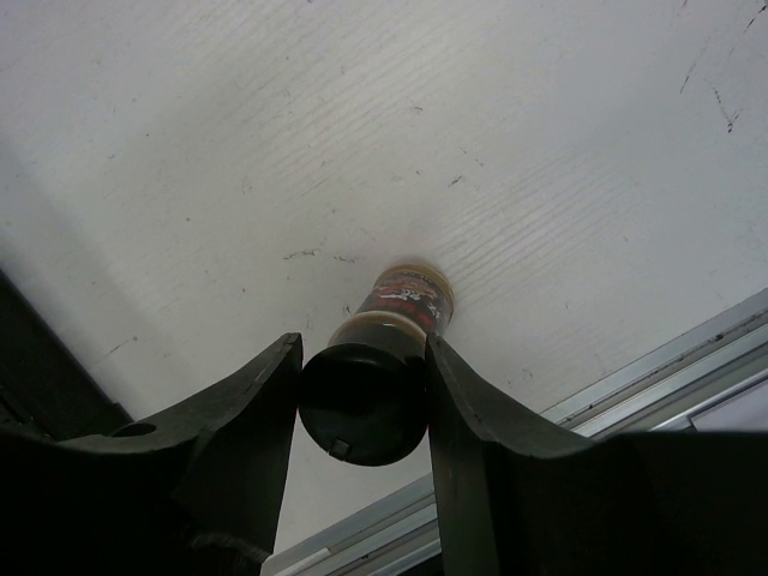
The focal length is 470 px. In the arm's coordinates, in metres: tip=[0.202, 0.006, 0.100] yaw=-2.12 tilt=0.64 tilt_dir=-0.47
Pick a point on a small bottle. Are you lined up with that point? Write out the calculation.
Small bottle: at (361, 401)
Going straight down, the gripper lands at: (364, 347)
Gap right in the image ≈ 0.001 m
Gap up in the image ≈ -0.009 m
Image right, in the arm's axes = (cos(yaw), sin(yaw)) = (cos(-2.12), sin(-2.12)) = (-0.522, -0.853)
Image up, in the arm's axes = (-sin(yaw), cos(yaw)) = (0.853, -0.522)
Move = gap right × image right + gap up × image up = 0.001 × (-0.522, -0.853) + (-0.009) × (0.853, -0.522) = (-0.008, 0.004) m
New position = tip + move = (0.202, 0.006) + (-0.008, 0.004) = (0.194, 0.010) m
Distance to move = √((-0.008)² + 0.004²) = 0.009 m
Lined up (within 0.02 m)? 0.009 < 0.02, so yes
